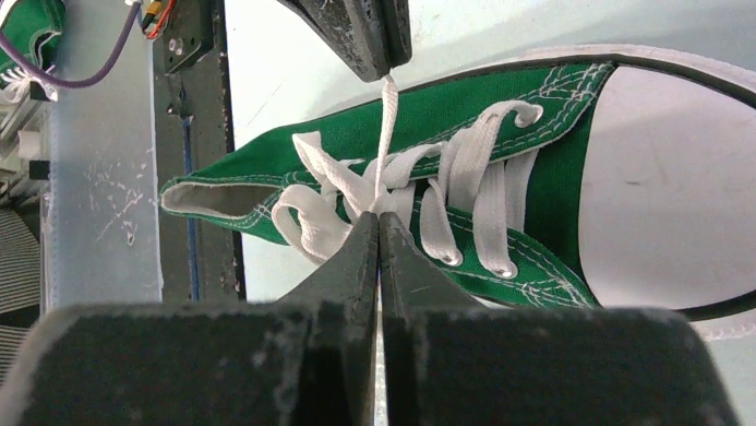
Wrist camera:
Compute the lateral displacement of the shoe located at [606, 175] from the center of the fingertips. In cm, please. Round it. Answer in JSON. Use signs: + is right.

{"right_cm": 6}

